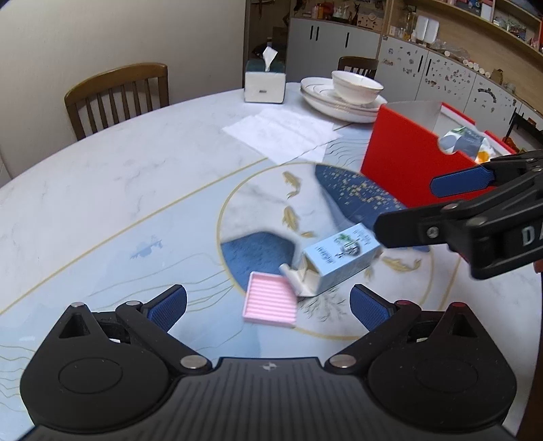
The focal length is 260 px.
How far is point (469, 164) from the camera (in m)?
0.205
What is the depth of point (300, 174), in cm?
33.0
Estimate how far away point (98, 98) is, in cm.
77.4
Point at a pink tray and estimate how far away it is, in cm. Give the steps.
Position in the image: (269, 301)
Opposite edges: (246, 296), (297, 302)
Apparent span = sqrt((297 - 246)^2 + (302 - 296)^2) = 51 px
Real span: about 4.2 cm
Distance = focal length * real span / apparent span = 260 * 4.2 / 51 = 21.4 cm
